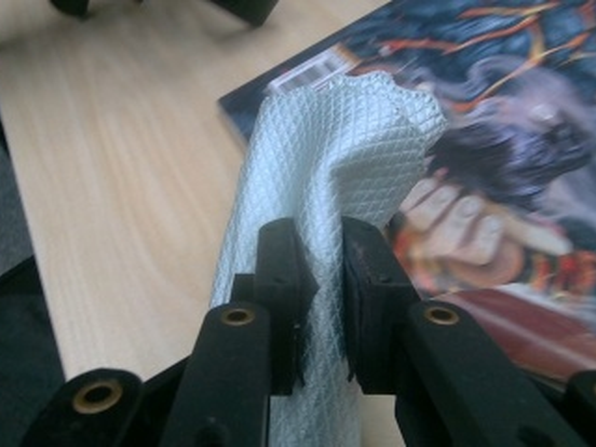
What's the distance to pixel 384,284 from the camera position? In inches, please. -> Depth: 3 in.
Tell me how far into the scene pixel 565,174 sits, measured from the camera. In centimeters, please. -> It's roughly 15 cm from the lens.
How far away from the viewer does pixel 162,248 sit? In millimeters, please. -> It's 170 mm away.
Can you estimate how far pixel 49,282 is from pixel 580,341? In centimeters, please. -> Close to 20 cm.
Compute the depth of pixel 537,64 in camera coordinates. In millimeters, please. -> 170 mm, roughly.
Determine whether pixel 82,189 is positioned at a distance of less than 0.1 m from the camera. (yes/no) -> No.
